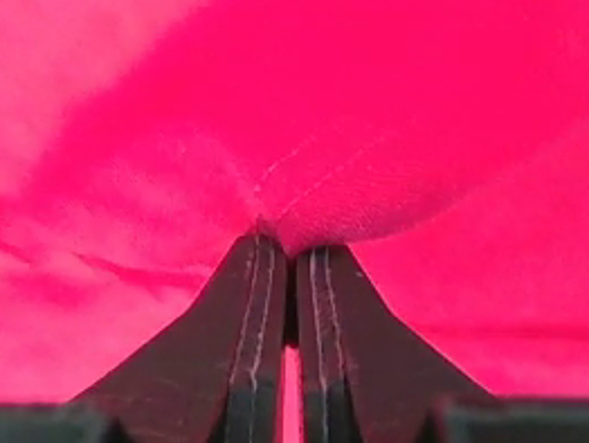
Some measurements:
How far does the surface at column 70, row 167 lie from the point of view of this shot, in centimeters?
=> About 18.8 cm.
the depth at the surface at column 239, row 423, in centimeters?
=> About 7.8 cm.
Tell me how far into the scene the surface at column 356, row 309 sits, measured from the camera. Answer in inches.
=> About 4.2 in.
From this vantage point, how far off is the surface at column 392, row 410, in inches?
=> About 3.1 in.
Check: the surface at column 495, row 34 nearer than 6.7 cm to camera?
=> No.
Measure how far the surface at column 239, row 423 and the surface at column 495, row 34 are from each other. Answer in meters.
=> About 0.104 m.
